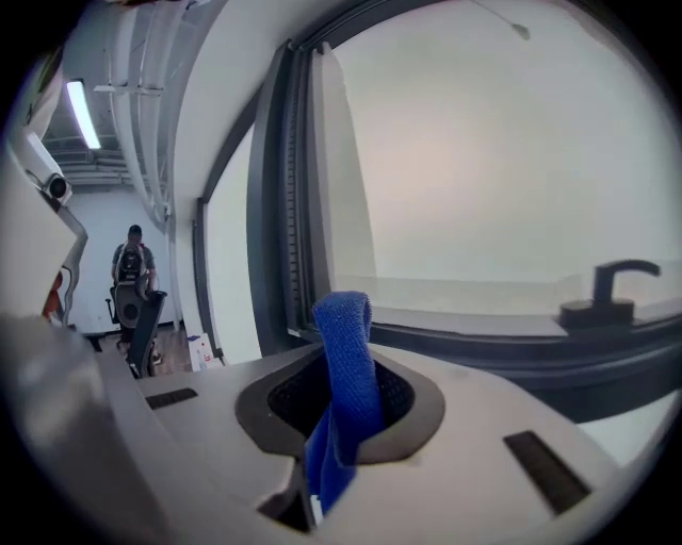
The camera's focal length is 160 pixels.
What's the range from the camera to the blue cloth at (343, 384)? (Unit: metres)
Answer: The depth is 0.065 m.
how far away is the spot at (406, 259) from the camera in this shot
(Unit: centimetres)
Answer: Close to 21.6 cm.
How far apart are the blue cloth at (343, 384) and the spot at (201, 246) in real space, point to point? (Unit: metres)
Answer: Roughly 1.990 m in a straight line.
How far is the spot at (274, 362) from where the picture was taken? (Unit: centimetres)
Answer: Approximately 7.4 cm.
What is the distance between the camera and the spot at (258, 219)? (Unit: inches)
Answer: Roughly 9.7 in.
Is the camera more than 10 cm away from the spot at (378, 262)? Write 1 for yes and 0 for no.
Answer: 1
